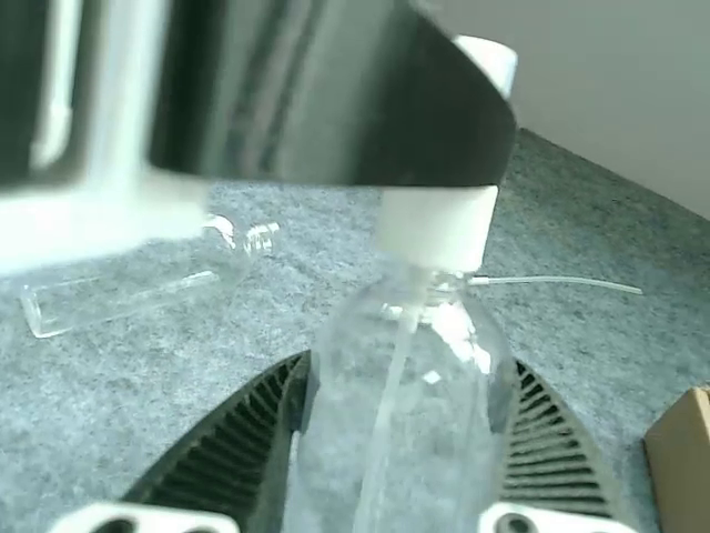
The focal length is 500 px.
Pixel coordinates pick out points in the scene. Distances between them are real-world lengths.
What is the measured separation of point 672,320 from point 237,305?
0.252 m

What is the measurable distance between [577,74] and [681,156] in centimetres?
10.2

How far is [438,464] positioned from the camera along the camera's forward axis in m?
0.098

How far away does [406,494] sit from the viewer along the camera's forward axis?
3.98 inches

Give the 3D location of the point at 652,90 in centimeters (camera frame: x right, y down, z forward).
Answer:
(21.4, -13.3, 37.8)

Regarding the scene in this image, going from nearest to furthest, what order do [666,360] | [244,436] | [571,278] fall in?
[244,436]
[666,360]
[571,278]

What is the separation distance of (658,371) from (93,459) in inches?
10.56

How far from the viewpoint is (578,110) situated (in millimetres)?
418

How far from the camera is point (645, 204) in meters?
0.391

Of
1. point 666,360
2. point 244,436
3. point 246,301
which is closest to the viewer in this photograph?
point 244,436

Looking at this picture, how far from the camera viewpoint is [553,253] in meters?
0.324

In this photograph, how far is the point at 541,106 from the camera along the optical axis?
435 mm

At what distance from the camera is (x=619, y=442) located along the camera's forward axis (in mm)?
230

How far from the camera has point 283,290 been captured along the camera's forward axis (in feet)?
0.844

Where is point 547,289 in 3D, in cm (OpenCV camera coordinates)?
(10.7, 1.3, 29.8)

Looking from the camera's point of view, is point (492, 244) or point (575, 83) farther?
point (575, 83)

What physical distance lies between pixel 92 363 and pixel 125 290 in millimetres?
42

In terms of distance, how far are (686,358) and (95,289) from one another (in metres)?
0.310

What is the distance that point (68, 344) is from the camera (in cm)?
21.2

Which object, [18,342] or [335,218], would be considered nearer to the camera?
[18,342]

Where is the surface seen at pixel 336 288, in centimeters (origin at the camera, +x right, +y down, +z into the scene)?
(-1.7, 1.1, 26.5)

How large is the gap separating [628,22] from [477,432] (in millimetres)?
383

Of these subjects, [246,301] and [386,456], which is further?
[246,301]
